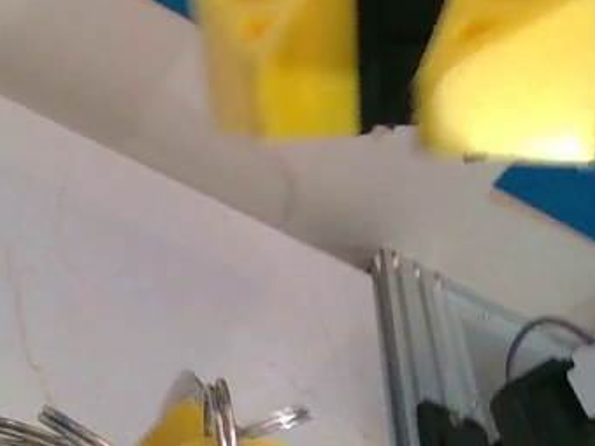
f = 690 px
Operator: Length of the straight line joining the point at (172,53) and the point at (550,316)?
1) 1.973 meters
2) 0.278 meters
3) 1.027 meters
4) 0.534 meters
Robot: 4)
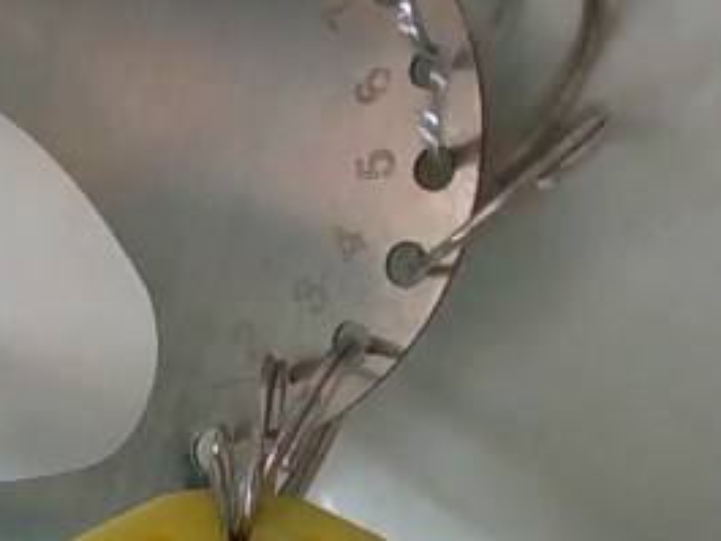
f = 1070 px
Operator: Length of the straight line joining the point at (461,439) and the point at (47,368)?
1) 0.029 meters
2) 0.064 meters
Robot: 2)
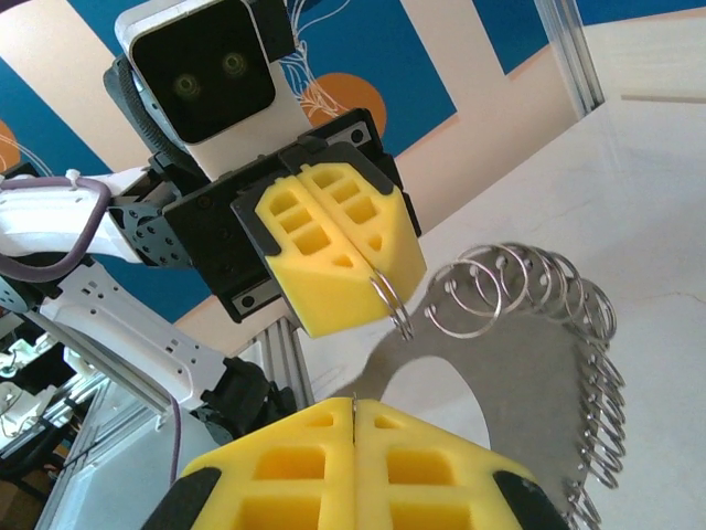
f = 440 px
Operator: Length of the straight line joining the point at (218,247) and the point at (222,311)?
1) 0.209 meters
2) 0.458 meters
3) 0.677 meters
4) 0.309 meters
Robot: 3)
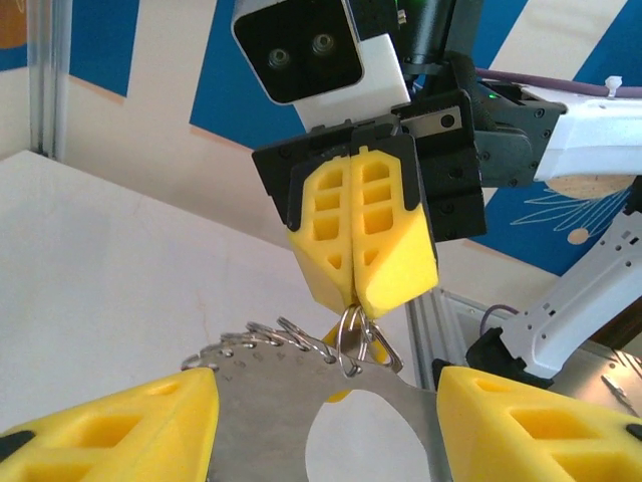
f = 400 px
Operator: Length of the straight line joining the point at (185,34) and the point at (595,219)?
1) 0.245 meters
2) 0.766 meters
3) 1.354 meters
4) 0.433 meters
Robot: 2)
